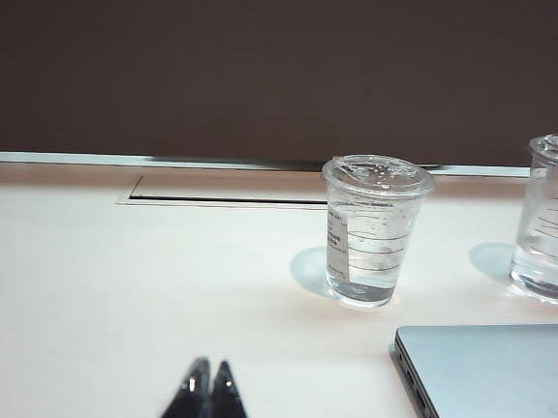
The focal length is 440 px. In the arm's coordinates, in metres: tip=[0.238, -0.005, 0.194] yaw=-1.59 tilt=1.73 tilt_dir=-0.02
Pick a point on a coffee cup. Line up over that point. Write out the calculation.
Coffee cup: at (371, 232)
Going straight down, the gripper lands: below the picture
Gap right in the picture ~ 0.109 m
Gap up in the picture ~ 0.268 m
Picture right, in the arm's axes = (cos(yaw), sin(yaw)) = (cos(-1.59), sin(-1.59)) = (-0.019, -1.000)
Picture up, in the arm's axes = (-sin(yaw), cos(yaw)) = (1.000, -0.019)
Move = gap right * picture right + gap up * picture up = 0.109 * (-0.019, -1.000) + 0.268 * (1.000, -0.019) = (0.266, -0.114) m
Target = tip + move = (0.238, -0.005) + (0.266, -0.114) = (0.504, -0.119) m
Length of the move = sqrt(0.266**2 + (-0.114)**2) = 0.289 m
Lined up to begin with (within 0.02 m)? 0.289 >= 0.02, so no
